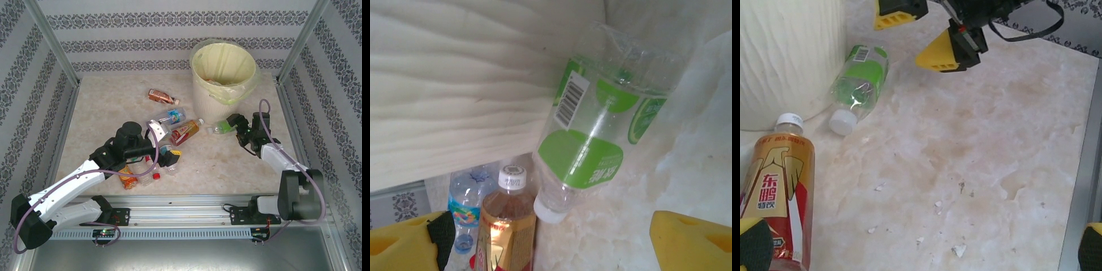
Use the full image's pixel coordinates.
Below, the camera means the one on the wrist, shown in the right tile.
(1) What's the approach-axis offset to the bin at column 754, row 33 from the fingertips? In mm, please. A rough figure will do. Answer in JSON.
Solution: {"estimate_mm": 235}
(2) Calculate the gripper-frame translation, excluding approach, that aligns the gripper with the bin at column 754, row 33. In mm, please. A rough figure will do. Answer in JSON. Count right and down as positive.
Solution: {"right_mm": -165, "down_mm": -19}
